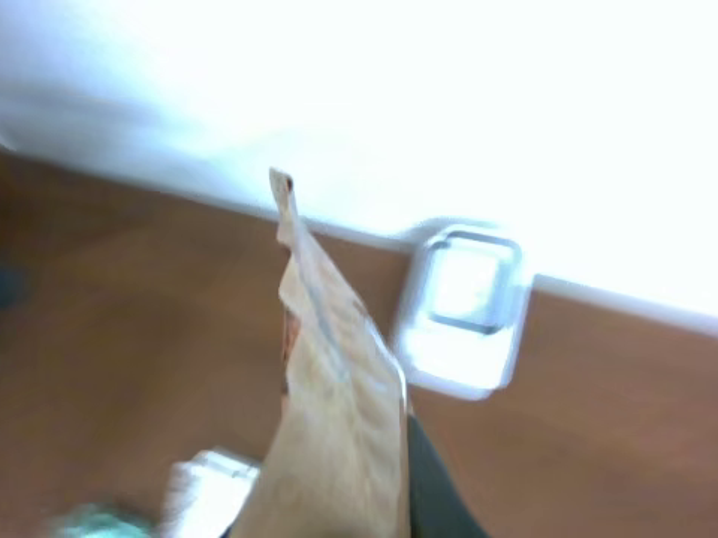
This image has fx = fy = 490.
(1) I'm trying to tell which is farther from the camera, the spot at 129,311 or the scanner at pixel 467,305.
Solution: The spot at 129,311.
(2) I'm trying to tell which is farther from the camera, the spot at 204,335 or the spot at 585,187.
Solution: The spot at 204,335.
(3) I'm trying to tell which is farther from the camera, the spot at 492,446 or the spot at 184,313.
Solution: The spot at 184,313.
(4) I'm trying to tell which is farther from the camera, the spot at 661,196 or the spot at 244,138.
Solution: The spot at 244,138.
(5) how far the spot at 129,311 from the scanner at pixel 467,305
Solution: 385 mm.
